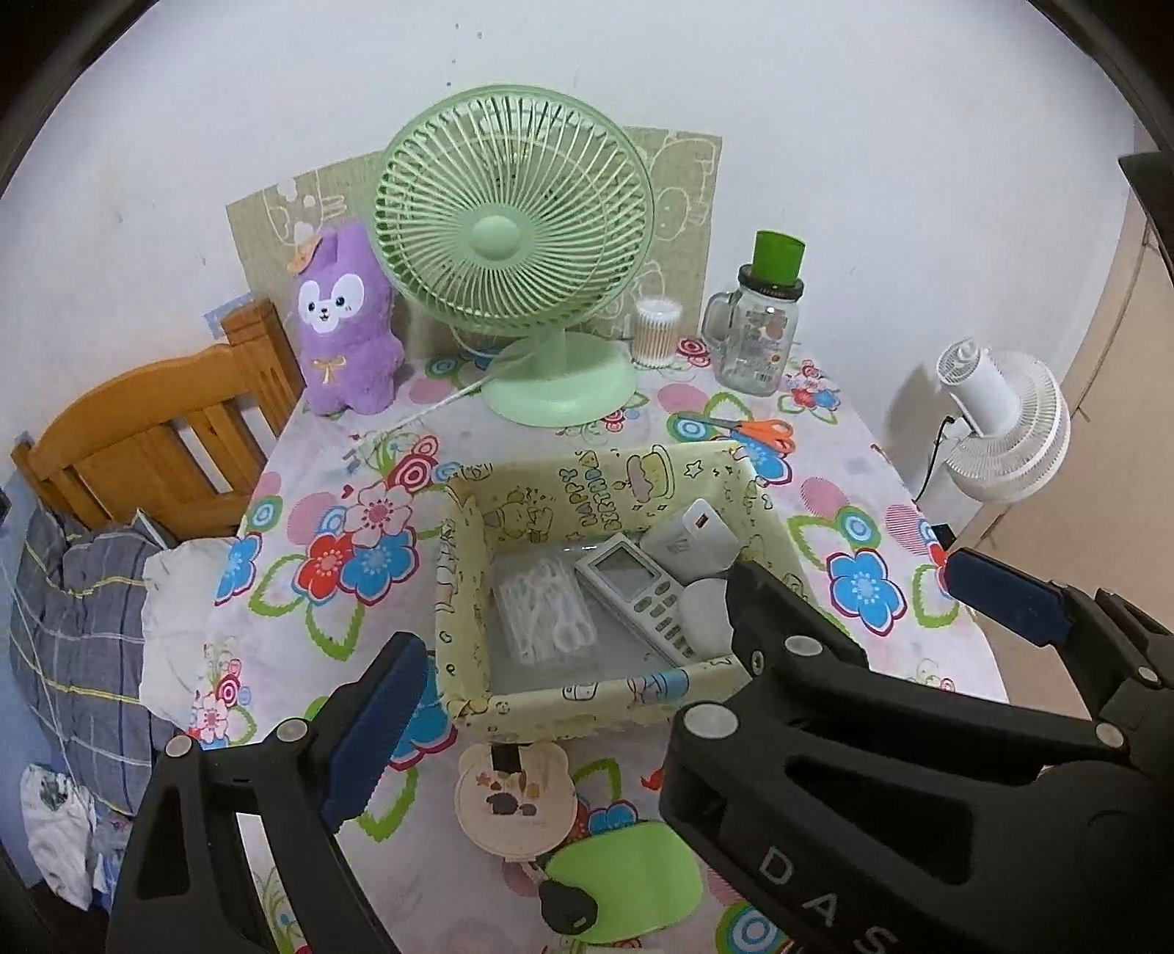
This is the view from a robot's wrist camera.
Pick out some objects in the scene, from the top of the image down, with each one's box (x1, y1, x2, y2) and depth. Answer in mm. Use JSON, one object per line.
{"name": "green desk fan", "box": [369, 86, 654, 427], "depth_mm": 246}
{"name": "purple plush toy", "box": [291, 221, 404, 415], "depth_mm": 418}
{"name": "glass mason jar mug", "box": [701, 264, 803, 396], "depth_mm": 433}
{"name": "cotton swab container", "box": [631, 297, 682, 368], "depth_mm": 492}
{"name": "orange scissors", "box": [688, 415, 795, 456], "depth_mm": 447}
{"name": "yellow storage box", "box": [435, 441, 800, 743], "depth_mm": 302}
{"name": "white power adapter", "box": [639, 498, 742, 585], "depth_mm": 281}
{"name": "white remote control", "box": [576, 533, 700, 666], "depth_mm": 295}
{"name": "green oval mat", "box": [545, 821, 703, 944], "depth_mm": 199}

